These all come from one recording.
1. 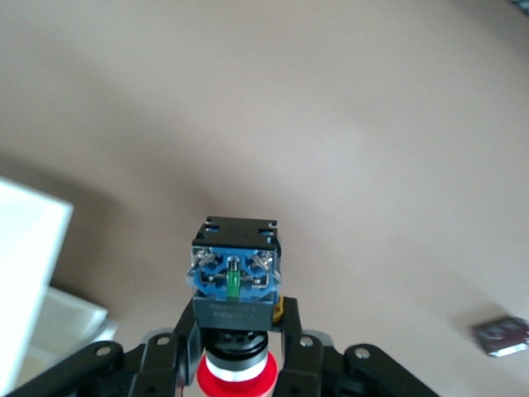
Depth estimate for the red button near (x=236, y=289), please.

Approx. 12.3 cm

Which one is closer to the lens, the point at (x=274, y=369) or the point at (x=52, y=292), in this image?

The point at (x=274, y=369)

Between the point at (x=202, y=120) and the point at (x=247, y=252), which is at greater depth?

The point at (x=202, y=120)

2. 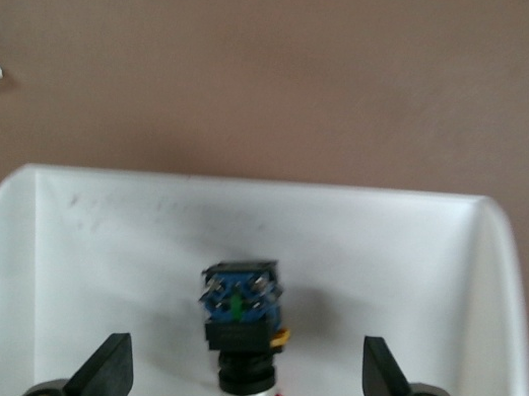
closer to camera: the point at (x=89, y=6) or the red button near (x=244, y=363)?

The red button near (x=244, y=363)

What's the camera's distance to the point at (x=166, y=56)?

Approx. 35.7 cm

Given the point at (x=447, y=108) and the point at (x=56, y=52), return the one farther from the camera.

The point at (x=56, y=52)

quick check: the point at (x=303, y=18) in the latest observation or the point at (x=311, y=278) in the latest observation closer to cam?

The point at (x=311, y=278) in the latest observation

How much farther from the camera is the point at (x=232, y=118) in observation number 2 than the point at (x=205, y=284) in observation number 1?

22.5 cm

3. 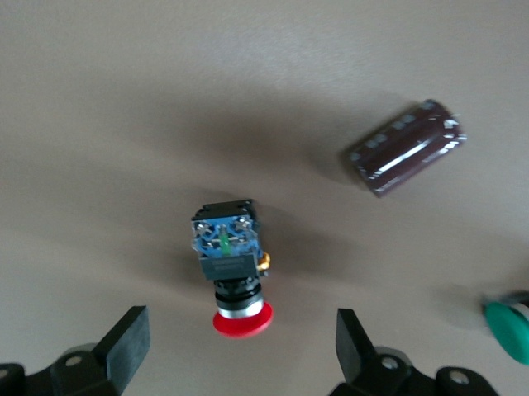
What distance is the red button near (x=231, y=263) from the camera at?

Approx. 18.4 cm

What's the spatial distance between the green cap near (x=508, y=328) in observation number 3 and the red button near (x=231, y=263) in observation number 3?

Approx. 17.7 cm

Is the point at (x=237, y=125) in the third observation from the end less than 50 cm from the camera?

Yes

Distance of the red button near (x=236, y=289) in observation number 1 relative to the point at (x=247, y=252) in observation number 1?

Approx. 1.6 cm

